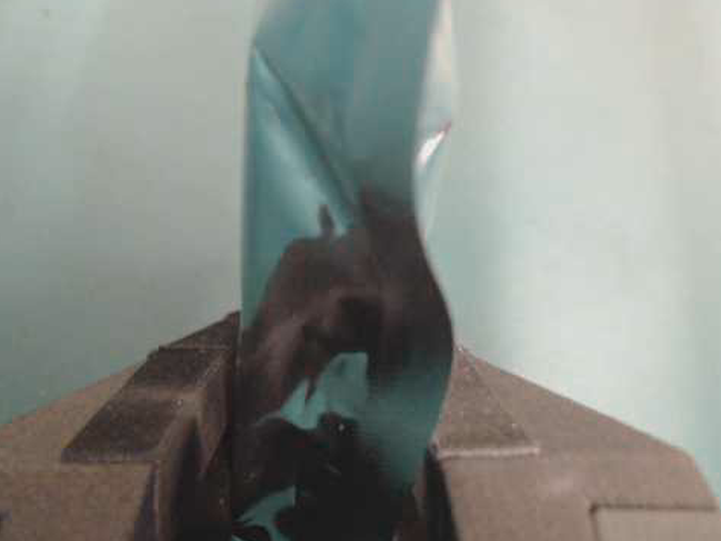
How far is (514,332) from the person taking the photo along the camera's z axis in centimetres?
18.5

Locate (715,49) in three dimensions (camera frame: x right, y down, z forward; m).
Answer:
(0.082, -0.051, 0.228)

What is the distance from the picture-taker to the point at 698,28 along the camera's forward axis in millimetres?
230

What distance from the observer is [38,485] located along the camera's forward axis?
89 millimetres

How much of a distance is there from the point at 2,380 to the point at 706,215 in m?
0.143

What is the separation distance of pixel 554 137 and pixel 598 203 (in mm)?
17

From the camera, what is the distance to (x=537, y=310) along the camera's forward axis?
188 millimetres

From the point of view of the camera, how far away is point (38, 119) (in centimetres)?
17.9

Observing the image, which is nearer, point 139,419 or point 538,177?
point 139,419

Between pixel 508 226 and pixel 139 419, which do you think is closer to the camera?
pixel 139 419

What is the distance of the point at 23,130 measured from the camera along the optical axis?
0.178 meters

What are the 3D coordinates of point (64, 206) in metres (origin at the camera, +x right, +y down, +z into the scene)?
(-0.053, -0.011, 0.173)

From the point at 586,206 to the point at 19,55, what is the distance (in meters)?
0.116

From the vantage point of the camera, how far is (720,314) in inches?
7.67

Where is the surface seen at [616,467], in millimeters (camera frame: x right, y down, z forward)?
(25, 19, 94)

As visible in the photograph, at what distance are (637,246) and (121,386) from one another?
122 millimetres

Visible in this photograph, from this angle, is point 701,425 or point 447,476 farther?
point 701,425

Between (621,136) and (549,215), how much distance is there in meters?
0.028

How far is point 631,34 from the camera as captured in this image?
0.735 feet

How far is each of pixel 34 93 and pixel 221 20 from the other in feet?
0.131

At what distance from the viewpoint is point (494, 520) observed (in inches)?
3.42
